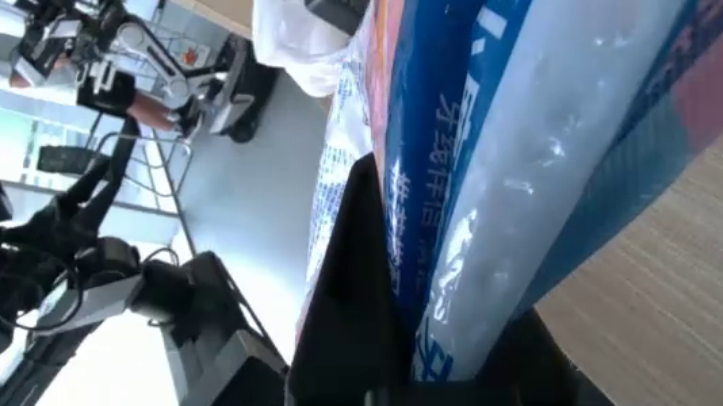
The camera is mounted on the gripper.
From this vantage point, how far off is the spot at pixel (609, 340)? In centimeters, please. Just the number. 29
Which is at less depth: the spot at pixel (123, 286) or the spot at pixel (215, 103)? spot at pixel (123, 286)
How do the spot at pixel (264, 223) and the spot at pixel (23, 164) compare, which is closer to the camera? spot at pixel (264, 223)
